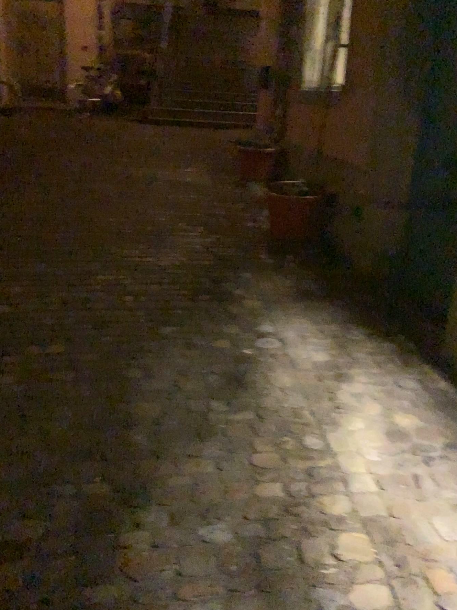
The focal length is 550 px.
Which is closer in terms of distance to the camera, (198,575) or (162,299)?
(198,575)

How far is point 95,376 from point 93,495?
716mm

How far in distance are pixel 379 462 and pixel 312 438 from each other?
0.83 ft

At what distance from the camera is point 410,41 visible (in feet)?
10.5

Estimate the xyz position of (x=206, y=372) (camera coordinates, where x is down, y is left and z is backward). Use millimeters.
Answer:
(304, 100, -2497)

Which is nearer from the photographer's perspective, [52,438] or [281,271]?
[52,438]

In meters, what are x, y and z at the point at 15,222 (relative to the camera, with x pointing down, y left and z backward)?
(-0.67, 1.73, -4.41)

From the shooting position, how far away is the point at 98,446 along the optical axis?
6.59 ft

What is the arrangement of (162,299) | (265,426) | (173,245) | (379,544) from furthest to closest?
1. (173,245)
2. (162,299)
3. (265,426)
4. (379,544)

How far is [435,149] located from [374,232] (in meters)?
0.64

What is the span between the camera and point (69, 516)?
67.3 inches

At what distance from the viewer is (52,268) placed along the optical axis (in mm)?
3560

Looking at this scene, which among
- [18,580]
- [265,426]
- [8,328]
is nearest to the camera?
[18,580]

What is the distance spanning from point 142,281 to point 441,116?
6.46 feet

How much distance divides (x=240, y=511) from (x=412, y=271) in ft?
6.58

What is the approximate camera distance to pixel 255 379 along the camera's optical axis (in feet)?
8.04

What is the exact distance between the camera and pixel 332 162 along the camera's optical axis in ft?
13.8

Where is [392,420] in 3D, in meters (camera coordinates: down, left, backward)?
(0.46, -0.65, -2.19)

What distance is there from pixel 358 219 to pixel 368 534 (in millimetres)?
2377

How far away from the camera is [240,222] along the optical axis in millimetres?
4659

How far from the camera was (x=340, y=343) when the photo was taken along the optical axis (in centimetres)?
277

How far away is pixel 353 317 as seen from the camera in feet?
9.96

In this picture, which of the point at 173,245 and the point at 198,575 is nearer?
the point at 198,575
